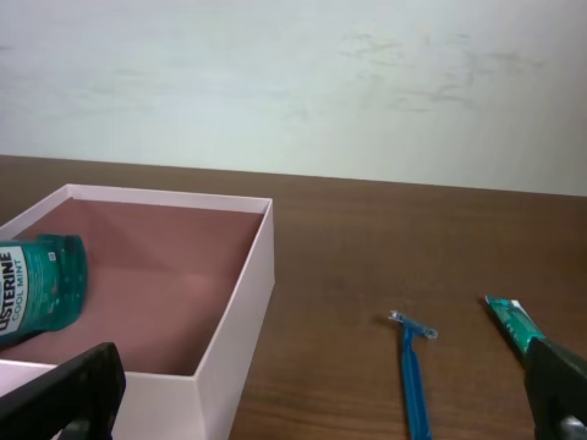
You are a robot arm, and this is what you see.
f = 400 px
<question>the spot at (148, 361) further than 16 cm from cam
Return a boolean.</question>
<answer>true</answer>
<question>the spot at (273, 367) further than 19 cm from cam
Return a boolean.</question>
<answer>true</answer>
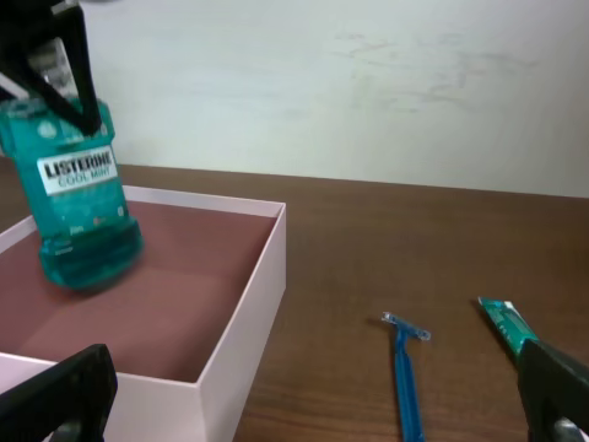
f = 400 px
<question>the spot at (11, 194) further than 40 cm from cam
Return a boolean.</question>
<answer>true</answer>
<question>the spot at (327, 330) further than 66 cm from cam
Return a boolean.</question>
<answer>false</answer>
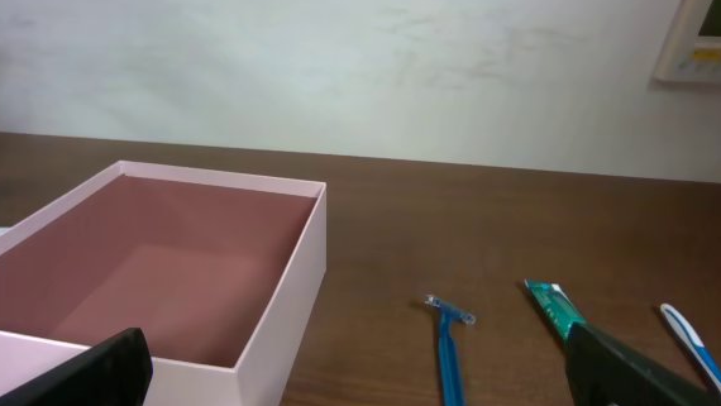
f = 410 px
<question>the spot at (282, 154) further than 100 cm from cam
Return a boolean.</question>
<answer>false</answer>
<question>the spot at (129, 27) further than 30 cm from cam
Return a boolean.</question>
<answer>true</answer>
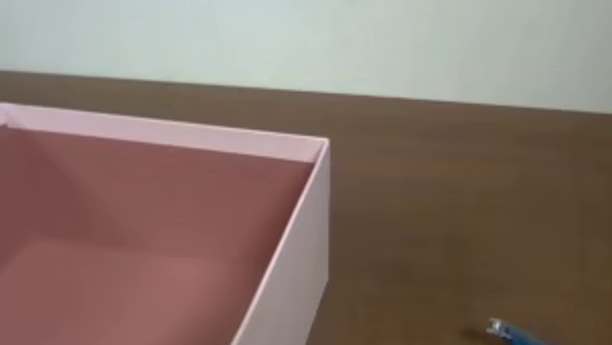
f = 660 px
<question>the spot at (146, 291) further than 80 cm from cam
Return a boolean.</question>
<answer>false</answer>
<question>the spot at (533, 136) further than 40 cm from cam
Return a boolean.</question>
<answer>true</answer>
